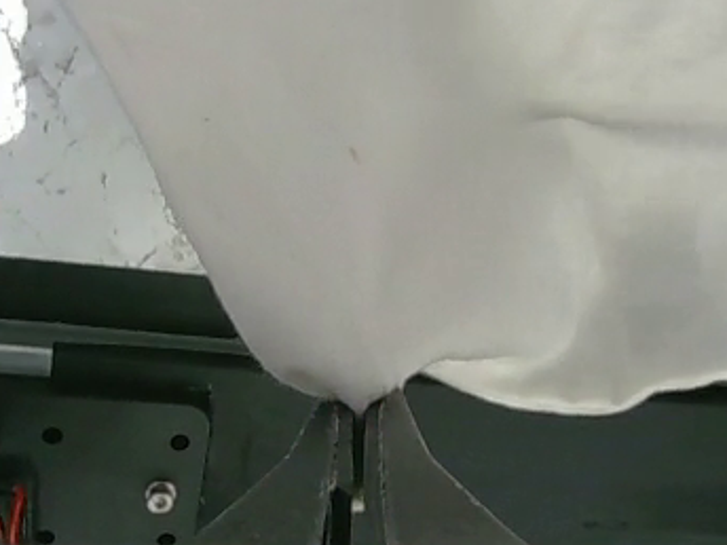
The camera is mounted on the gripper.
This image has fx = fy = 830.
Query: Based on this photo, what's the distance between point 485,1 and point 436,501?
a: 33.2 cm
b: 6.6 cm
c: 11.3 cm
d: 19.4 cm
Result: d
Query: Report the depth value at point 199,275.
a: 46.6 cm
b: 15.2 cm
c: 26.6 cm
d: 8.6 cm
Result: c
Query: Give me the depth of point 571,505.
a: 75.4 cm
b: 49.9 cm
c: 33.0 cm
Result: c
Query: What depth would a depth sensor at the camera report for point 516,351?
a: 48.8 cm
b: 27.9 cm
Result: b
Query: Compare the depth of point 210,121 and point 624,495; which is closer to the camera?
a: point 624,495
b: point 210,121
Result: b
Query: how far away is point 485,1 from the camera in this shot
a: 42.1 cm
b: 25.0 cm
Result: b
